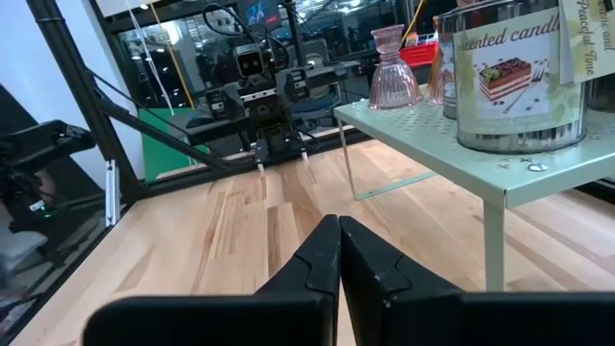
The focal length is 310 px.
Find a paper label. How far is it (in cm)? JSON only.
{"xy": [513, 99], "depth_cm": 18.0}
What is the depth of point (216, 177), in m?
0.753
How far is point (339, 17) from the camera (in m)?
3.360
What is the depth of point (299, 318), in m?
0.035
